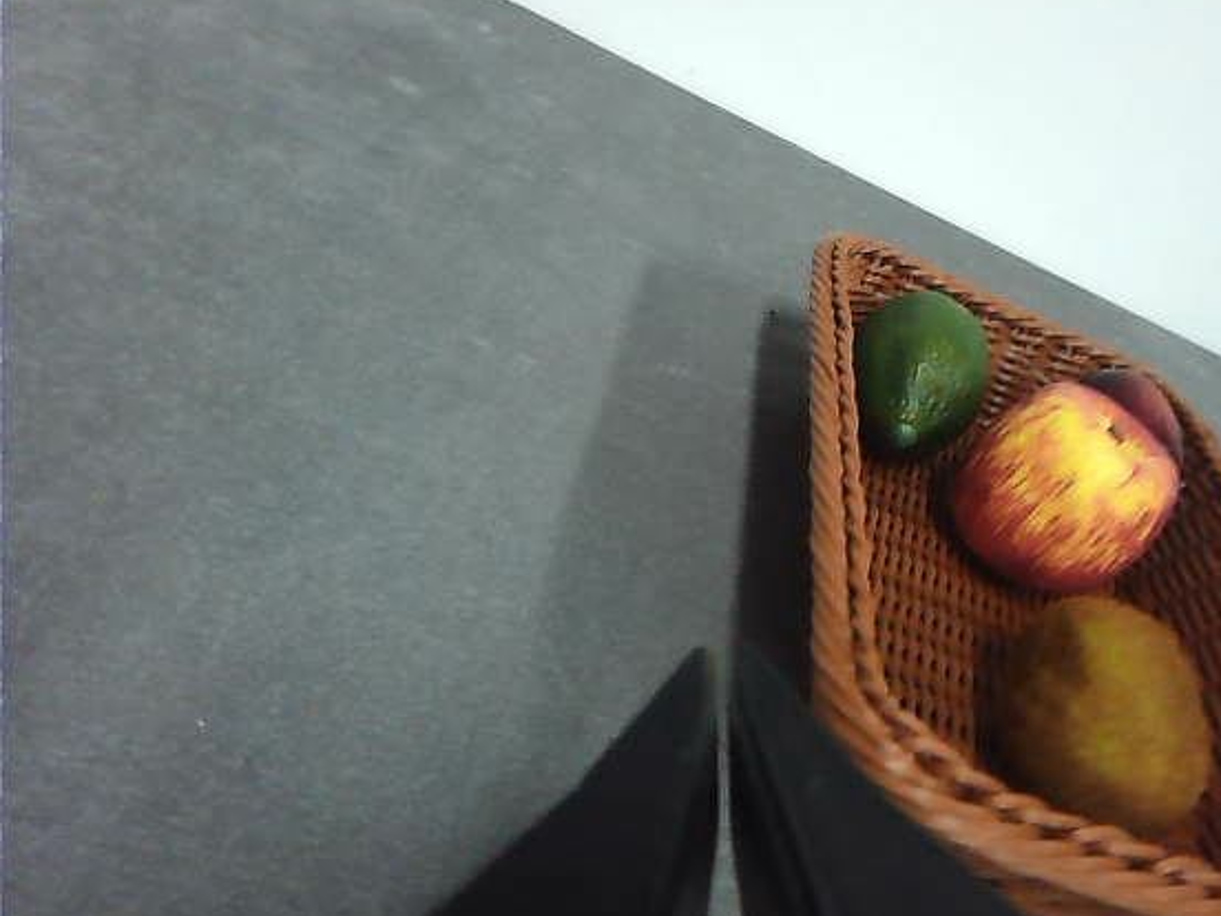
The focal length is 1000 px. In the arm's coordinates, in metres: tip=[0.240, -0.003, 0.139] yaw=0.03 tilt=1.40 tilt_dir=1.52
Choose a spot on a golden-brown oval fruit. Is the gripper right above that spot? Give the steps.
Golden-brown oval fruit: at (1100, 715)
Going straight down, the gripper lands: below the image
Error right in the image ≈ 0.138 m
Error up in the image ≈ 0.100 m
Image right, in the arm's axes = (cos(yaw), sin(yaw)) = (cos(0.03), sin(0.03)) = (1.000, 0.030)
Image up, in the arm's axes = (-sin(yaw), cos(yaw)) = (-0.030, 1.000)
Move = error right · image right + error up · image up = 0.138 · (1.000, 0.030) + 0.100 · (-0.030, 1.000) = (0.135, 0.104) m
Target = tip + move = (0.240, -0.003) + (0.135, 0.104) = (0.375, 0.101) m
Length of the move = √(0.135² + 0.104²) = 0.170 m
Lined up (within 0.02 m)? 0.170 ≥ 0.02, so no
